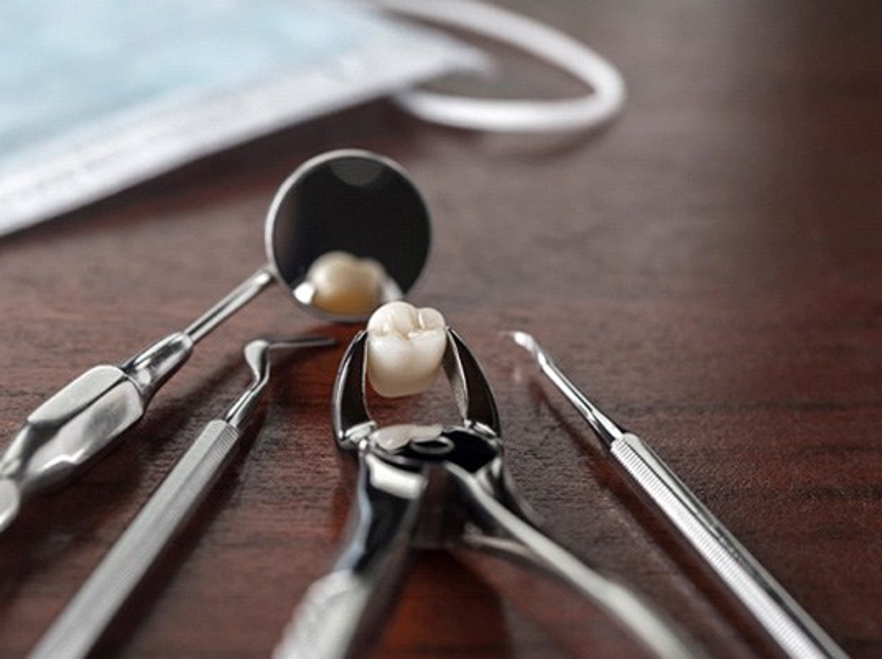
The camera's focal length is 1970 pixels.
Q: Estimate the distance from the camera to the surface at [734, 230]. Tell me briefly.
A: The surface at [734, 230] sits 12.0 inches from the camera.
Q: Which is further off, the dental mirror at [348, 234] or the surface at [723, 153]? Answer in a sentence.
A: Of the dental mirror at [348, 234] and the surface at [723, 153], the one farther from the camera is the surface at [723, 153].
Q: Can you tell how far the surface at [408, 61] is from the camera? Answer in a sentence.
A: The range from the camera to the surface at [408, 61] is 13.8 inches.
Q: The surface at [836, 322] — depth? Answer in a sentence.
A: The photo places the surface at [836, 322] at a depth of 10.8 inches.
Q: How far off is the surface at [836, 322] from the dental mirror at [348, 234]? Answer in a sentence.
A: From the dental mirror at [348, 234] to the surface at [836, 322] it is 2.7 inches.
